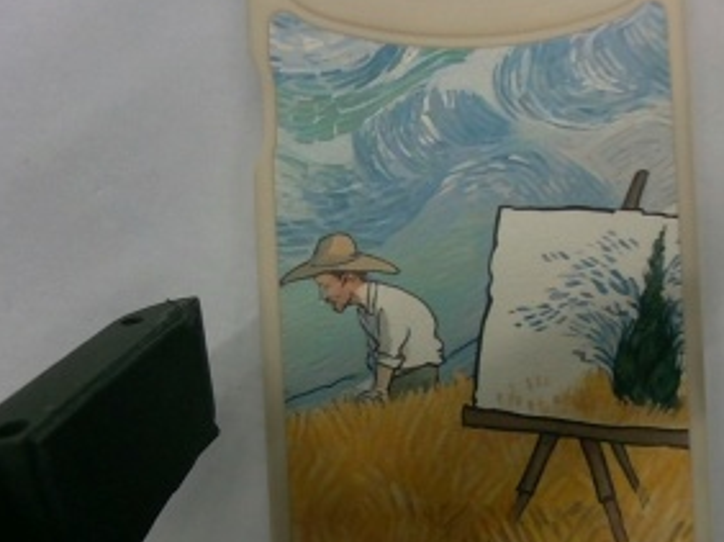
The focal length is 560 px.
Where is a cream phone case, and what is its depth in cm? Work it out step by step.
Position in the image: (478, 242)
Endpoints: (262, 280), (693, 266)
Size in the image = √((693 − 262)² + (280 − 266)²) = 431 px
Physical size ≈ 8.0 cm
Depth = focal length × physical size / size in the image = 560 × 8.0 / 431 = 10.4 cm
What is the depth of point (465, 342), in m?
0.099
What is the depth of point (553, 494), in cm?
9.9
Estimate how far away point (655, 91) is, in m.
0.106
